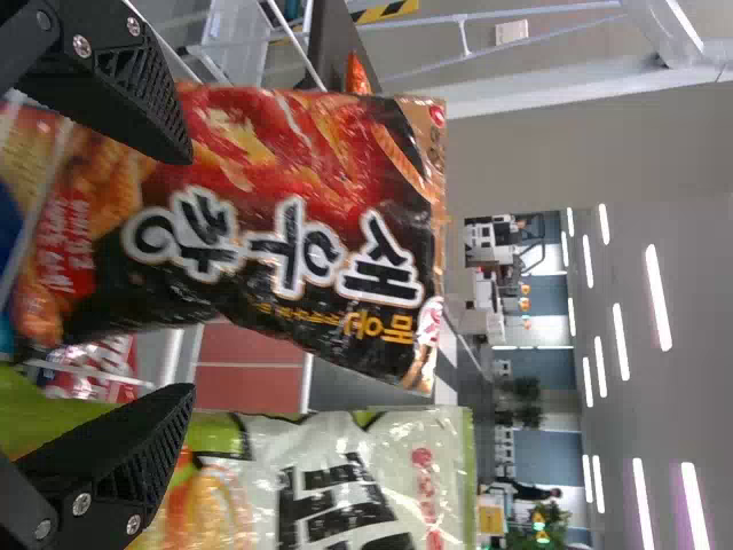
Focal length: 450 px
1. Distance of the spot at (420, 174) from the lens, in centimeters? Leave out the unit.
22.8
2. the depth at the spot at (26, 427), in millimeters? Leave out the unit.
172
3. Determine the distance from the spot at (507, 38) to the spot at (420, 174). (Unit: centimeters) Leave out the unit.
176.8
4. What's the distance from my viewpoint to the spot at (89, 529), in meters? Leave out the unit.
0.092
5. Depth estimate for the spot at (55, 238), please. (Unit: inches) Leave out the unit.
7.4
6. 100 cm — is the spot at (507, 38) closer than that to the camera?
no
